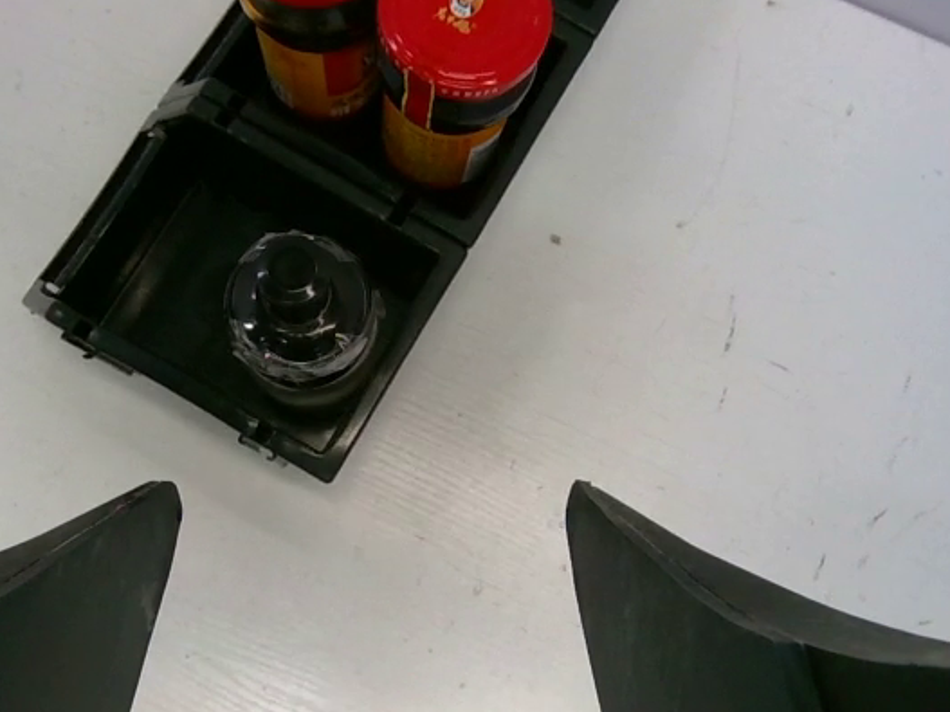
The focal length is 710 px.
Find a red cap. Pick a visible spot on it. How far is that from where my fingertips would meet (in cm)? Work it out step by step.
Where the fingertips would meet: pixel (370, 502), depth ≈ 14.9 cm
Red cap: pixel (469, 38), depth ≈ 26.1 cm
Forward = object depth − fingertip depth = 26.1 − 14.9 = 11.2 cm
Right of the fingertips ≈ 3.2 cm
Down from the fingertips ≈ -16.0 cm
Straight-line distance = √(forward² + right² + down²) = √(11.2² + 3.2² + (-16.0)²) = 19.8 cm
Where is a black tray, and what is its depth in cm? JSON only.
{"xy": [222, 170], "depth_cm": 35.8}
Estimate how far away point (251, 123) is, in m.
0.314
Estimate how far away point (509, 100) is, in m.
0.276
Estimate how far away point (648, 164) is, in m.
0.407
